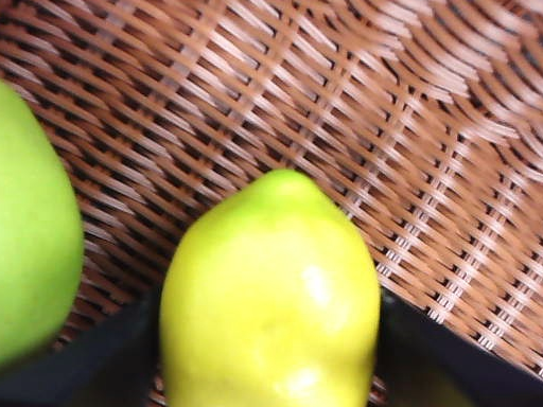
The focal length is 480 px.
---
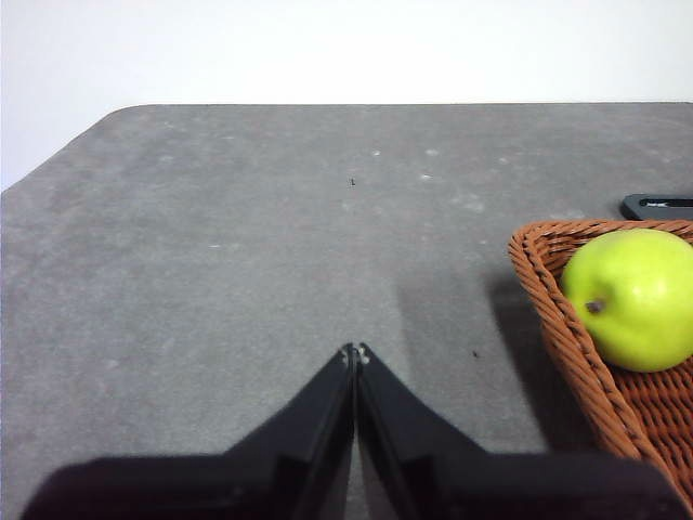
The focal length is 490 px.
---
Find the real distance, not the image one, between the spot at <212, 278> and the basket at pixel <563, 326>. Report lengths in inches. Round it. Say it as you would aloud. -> Ten inches.
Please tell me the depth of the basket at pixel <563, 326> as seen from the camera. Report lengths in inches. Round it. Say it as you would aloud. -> Nine inches.
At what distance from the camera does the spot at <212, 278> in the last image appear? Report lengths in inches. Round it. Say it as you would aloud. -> Fourteen inches.
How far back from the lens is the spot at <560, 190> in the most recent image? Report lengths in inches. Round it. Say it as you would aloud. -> Nineteen inches.
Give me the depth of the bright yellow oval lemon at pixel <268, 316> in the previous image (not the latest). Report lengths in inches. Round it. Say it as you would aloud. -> Four inches.
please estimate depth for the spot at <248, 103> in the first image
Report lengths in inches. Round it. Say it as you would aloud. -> Six inches.
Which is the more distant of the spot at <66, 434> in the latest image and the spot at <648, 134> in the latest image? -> The spot at <648, 134> in the latest image.
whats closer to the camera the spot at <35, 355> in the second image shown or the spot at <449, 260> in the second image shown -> The spot at <35, 355> in the second image shown.
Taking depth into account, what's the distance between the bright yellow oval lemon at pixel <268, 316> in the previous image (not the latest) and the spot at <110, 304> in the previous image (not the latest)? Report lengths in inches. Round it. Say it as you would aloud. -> Three inches.
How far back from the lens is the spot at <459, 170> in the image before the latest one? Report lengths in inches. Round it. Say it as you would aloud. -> Six inches.
